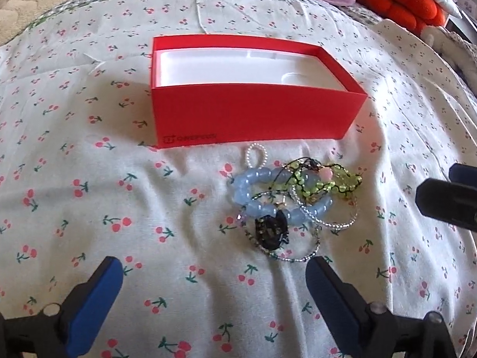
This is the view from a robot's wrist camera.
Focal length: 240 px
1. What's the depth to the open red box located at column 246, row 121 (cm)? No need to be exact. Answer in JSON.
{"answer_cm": 17}
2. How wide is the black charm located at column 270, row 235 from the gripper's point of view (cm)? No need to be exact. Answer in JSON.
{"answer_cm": 2}
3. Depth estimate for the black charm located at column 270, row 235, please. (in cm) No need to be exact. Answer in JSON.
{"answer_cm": 15}
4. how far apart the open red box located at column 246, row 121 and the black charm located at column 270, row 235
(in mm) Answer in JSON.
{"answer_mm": 87}
